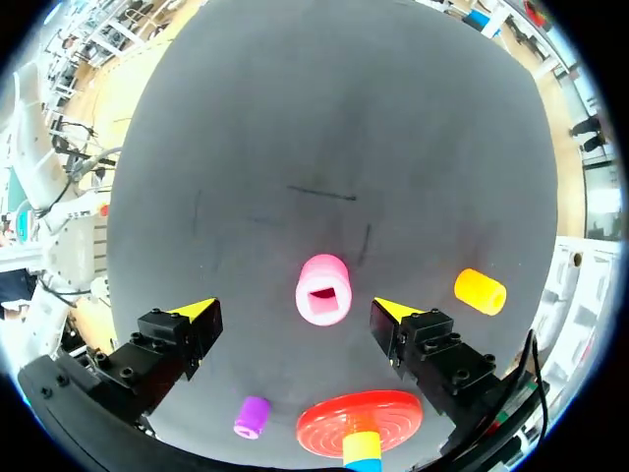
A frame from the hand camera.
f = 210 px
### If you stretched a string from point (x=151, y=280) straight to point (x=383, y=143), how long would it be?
29cm

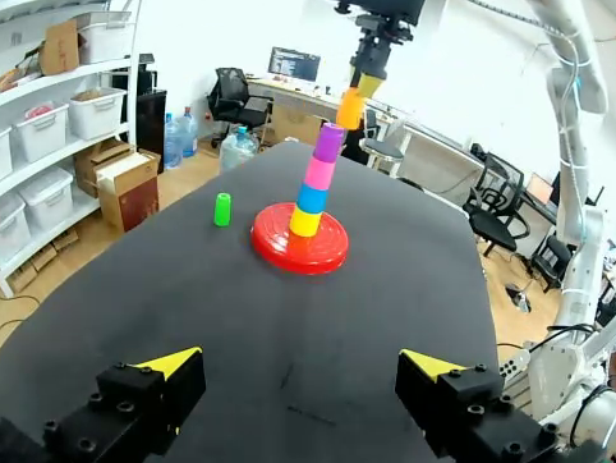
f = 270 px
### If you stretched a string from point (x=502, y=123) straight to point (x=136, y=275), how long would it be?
296cm

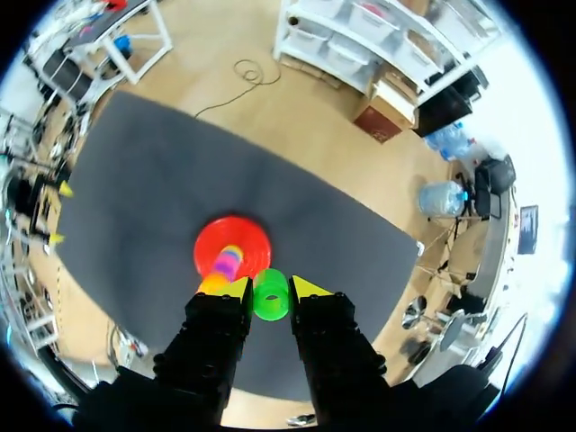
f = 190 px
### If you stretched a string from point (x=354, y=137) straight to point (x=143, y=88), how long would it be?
187cm

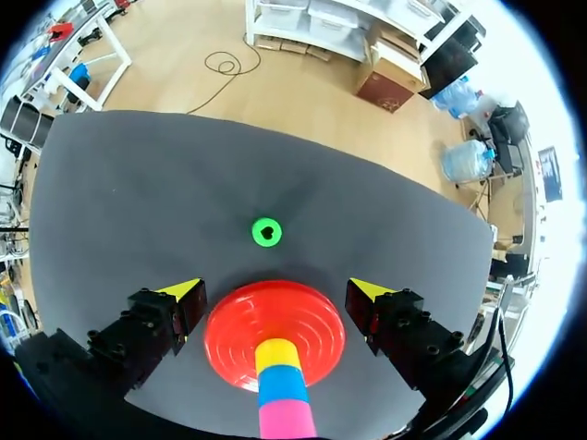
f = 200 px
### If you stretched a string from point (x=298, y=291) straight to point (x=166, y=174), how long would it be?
21cm

